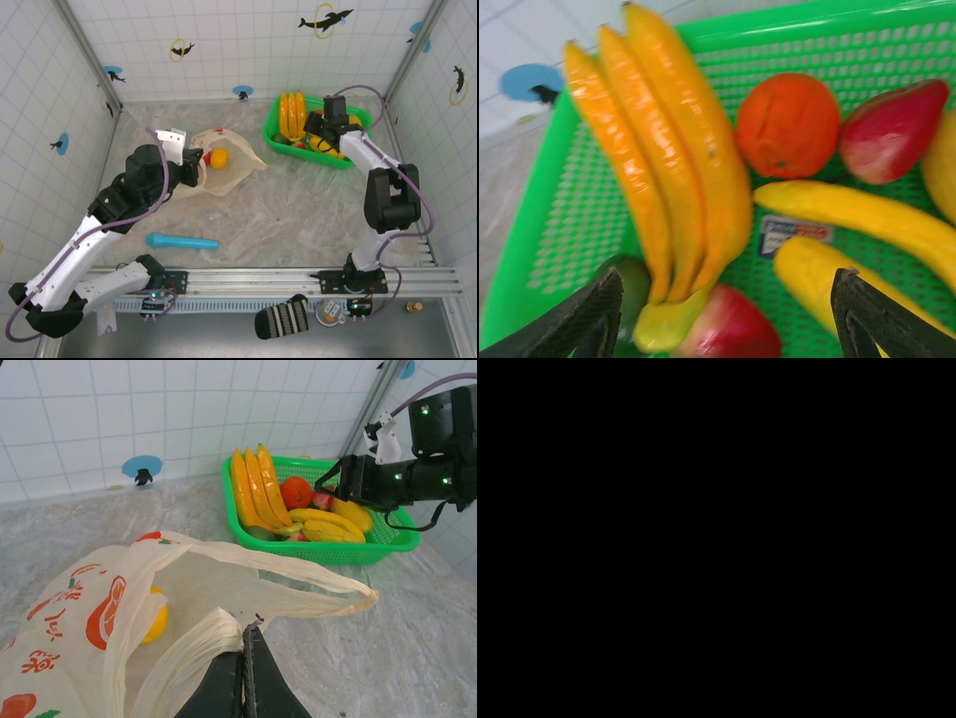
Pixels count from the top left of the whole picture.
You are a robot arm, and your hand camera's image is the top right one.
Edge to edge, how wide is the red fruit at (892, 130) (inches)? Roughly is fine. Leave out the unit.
2
